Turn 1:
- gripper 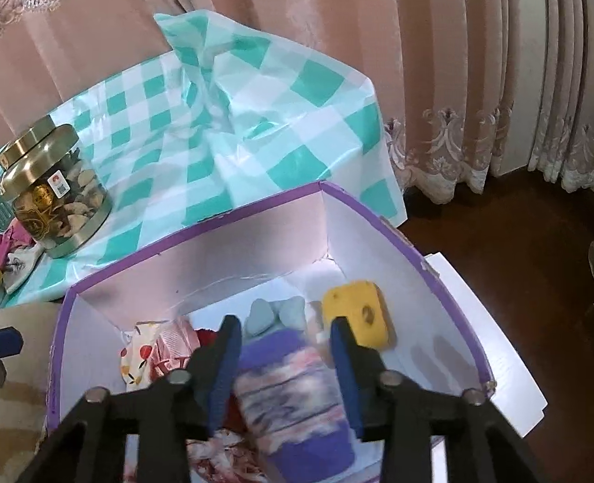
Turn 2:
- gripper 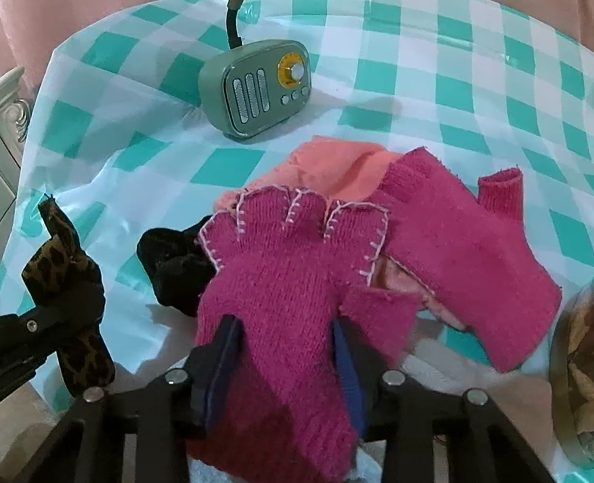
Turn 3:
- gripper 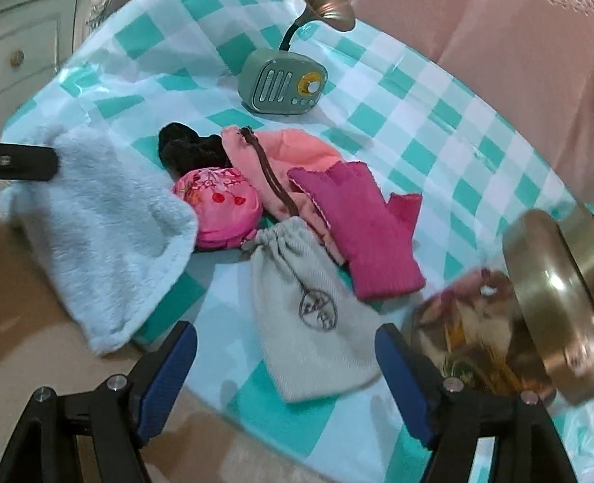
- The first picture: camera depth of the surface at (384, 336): 24.9 cm.
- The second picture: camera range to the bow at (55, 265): 8.9 cm.
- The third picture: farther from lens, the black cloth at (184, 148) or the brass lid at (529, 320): The black cloth.
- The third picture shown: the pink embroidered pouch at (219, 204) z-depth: 19.8 cm.
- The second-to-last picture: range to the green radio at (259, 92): 25.3 cm.
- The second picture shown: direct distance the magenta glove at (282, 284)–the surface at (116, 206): 18.5 cm.
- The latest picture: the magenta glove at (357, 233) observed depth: 23.3 cm.
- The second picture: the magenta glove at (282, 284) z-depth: 12.7 cm.
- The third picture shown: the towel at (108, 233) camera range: 13.9 cm.
